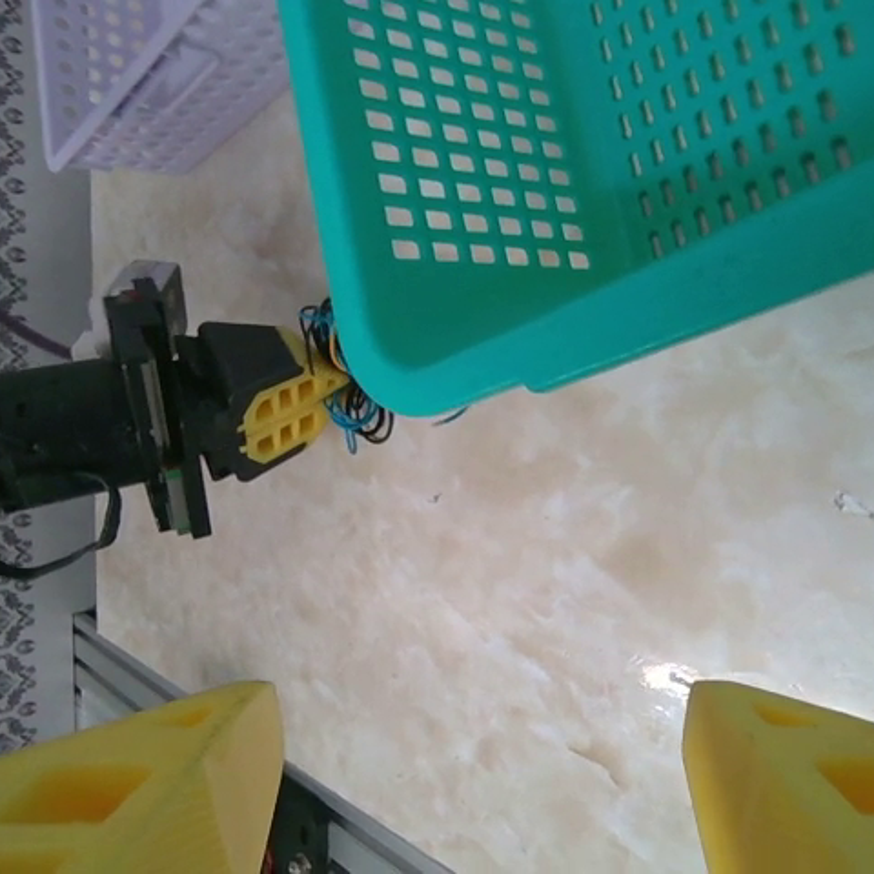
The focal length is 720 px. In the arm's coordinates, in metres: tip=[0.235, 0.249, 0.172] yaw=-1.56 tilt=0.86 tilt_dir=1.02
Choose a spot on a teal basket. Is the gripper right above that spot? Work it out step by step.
Teal basket: pixel (625, 164)
Spot straight below the gripper: (864, 552)
Gap right in the picture ≈ -0.078 m
Gap up in the picture ≈ 0.130 m
Picture right, in the arm's axes = (cos(yaw), sin(yaw)) = (cos(-1.56), sin(-1.56)) = (0.011, -1.000)
Picture up, in the arm's axes = (-sin(yaw), cos(yaw)) = (1.000, 0.011)
Move = gap right * picture right + gap up * picture up = -0.078 * (0.011, -1.000) + 0.130 * (1.000, 0.011) = (0.129, 0.079) m
Target = tip + move = (0.235, 0.249) + (0.129, 0.079) = (0.364, 0.328) m
Distance to move = sqrt(0.129^2 + 0.079^2) = 0.151 m
Lined up (within 0.02 m)? 0.151 >= 0.02, so no
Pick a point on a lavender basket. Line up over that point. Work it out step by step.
Lavender basket: pixel (153, 73)
Spot straight below the gripper: (864, 552)
Gap right in the picture ≈ -0.296 m
Gap up in the picture ≈ 0.209 m
Picture right, in the arm's axes = (cos(yaw), sin(yaw)) = (cos(-1.56), sin(-1.56)) = (0.011, -1.000)
Picture up, in the arm's axes = (-sin(yaw), cos(yaw)) = (1.000, 0.011)
Move = gap right * picture right + gap up * picture up = -0.296 * (0.011, -1.000) + 0.209 * (1.000, 0.011) = (0.206, 0.298) m
Target = tip + move = (0.235, 0.249) + (0.206, 0.298) = (0.441, 0.547) m
Distance to move = sqrt(0.206^2 + 0.298^2) = 0.362 m
Lined up already (within 0.02 m)? 0.362 >= 0.02, so no
